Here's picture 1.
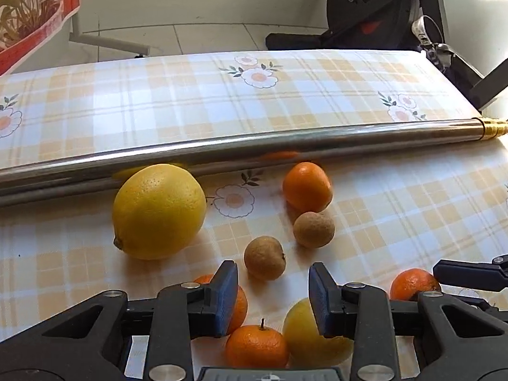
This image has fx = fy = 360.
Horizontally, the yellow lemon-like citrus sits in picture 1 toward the left.
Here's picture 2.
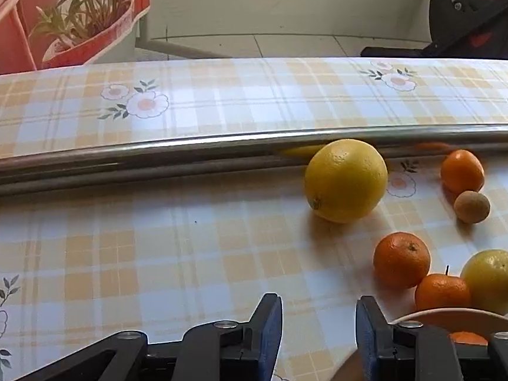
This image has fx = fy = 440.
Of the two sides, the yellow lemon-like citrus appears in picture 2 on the right.
